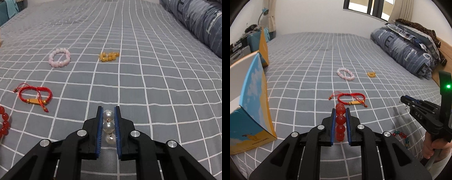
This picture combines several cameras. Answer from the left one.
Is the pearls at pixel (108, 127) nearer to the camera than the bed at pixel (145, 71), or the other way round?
The closer one is the pearls.
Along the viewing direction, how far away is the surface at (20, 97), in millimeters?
It's about 181 millimeters away.
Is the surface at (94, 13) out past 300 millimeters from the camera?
yes
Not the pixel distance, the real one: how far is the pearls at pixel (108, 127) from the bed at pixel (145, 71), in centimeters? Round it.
About 18 centimeters, straight-line.
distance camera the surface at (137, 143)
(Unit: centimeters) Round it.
Somewhere near 7 centimeters.
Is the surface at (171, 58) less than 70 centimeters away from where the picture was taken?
yes
